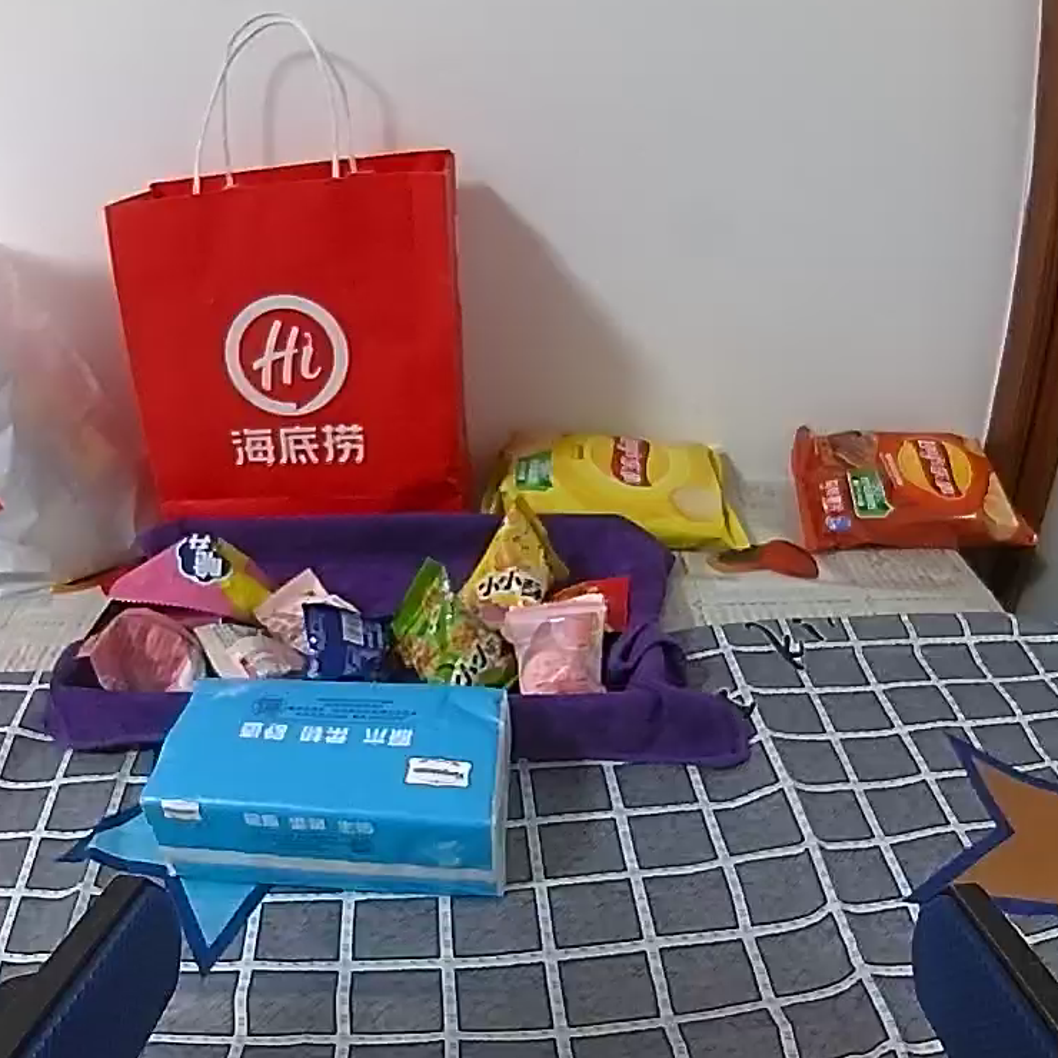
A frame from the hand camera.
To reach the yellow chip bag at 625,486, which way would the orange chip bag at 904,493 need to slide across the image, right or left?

left

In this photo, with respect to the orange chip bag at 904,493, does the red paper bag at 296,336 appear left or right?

left

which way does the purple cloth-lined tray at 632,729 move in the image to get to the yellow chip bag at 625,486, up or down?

up

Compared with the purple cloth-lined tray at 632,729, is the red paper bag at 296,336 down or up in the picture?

up

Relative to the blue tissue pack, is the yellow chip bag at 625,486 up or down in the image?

up

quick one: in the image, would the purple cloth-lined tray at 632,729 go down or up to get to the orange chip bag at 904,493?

up

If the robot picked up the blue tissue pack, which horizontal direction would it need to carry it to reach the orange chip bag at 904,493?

right

